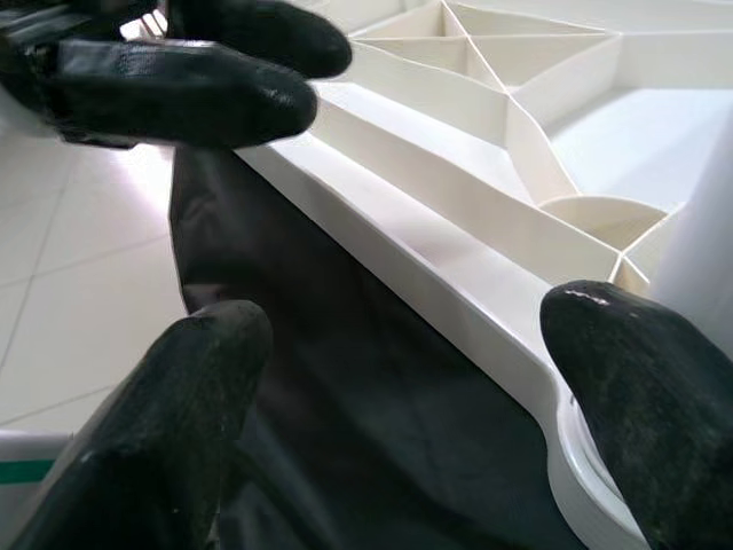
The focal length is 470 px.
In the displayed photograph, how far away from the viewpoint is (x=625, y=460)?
2.82 inches

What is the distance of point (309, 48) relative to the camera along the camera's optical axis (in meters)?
0.174

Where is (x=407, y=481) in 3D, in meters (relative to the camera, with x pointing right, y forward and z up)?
(0.015, 0.169, -0.078)

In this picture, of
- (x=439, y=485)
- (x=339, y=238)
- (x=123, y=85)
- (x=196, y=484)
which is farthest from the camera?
(x=339, y=238)

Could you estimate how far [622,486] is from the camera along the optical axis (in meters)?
0.072

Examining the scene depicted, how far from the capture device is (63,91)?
11.2 cm

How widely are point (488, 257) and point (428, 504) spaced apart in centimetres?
9.8

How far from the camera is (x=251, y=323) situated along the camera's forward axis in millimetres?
92

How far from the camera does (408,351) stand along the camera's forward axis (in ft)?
0.647

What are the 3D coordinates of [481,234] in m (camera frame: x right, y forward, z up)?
(0.051, 0.204, 0.016)

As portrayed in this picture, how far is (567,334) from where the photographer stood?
86mm

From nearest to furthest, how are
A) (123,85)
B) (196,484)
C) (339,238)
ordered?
(196,484)
(123,85)
(339,238)

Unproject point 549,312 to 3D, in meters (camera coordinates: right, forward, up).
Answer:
(0.038, 0.095, -0.009)

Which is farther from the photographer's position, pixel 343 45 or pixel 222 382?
pixel 343 45

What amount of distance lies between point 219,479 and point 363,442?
4.66 inches

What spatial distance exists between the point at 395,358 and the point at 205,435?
135 millimetres

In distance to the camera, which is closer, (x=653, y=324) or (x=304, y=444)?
(x=653, y=324)

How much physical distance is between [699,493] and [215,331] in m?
0.072

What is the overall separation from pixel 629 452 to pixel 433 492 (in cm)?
10.6

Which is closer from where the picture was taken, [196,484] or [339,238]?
[196,484]

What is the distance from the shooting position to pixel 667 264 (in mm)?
86

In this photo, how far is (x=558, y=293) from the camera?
0.304 feet

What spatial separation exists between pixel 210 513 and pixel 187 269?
0.230 metres
